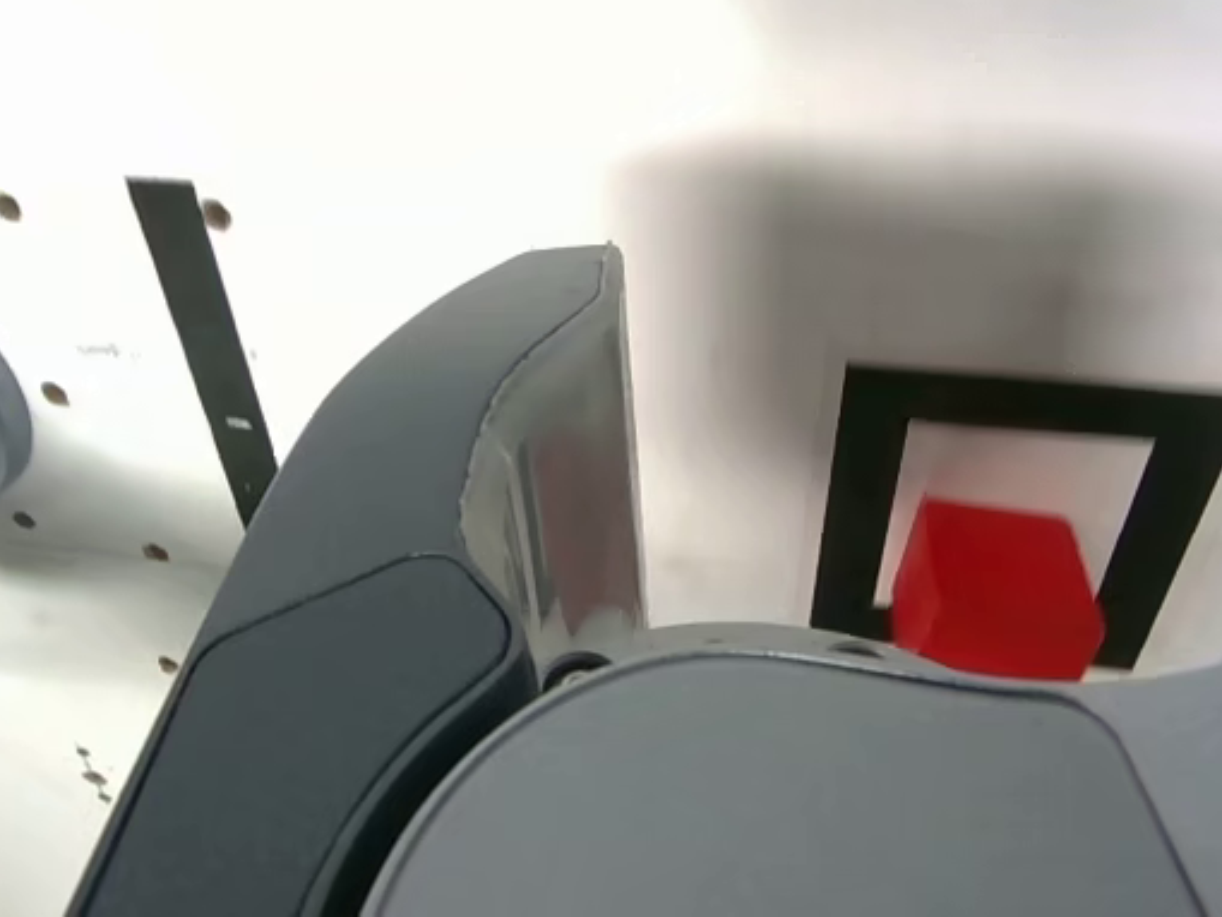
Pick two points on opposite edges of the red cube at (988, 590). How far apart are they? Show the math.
Physical size ≈ 5.0 cm
Edge pixels: (897, 579), (1095, 604)
Apparent size = √((1095 - 897)² + (604 - 579)²) = 200 px
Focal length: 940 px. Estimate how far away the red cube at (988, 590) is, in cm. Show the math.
Distance from the camera = focal length · physical size / apparent size = 940 · 5.0 / 200 = 23.5 cm
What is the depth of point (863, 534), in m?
0.271
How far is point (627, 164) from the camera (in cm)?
22.0
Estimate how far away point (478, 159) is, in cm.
22.6
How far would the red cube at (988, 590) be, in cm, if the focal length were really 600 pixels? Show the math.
Distance from the camera = focal length · physical size / apparent size = 600 · 5.0 / 200 = 15.0 cm
